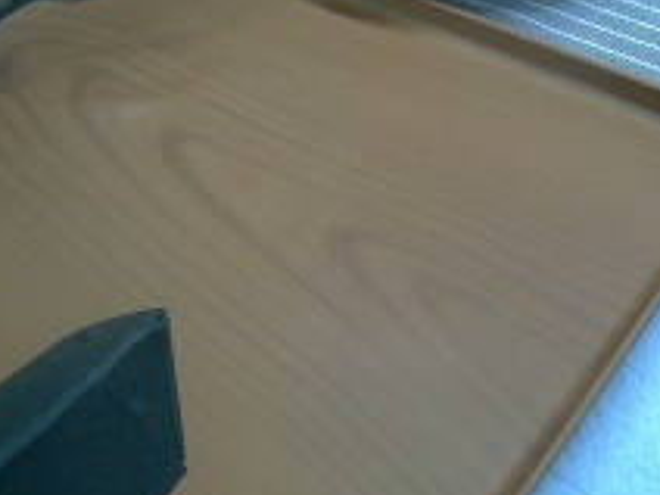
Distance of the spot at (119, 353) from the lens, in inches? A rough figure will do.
3 in
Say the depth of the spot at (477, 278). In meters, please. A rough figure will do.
0.23 m
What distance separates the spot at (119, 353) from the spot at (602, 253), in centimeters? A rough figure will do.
19 cm
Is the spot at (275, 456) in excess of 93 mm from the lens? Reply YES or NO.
YES
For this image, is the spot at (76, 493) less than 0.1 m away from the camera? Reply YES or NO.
YES
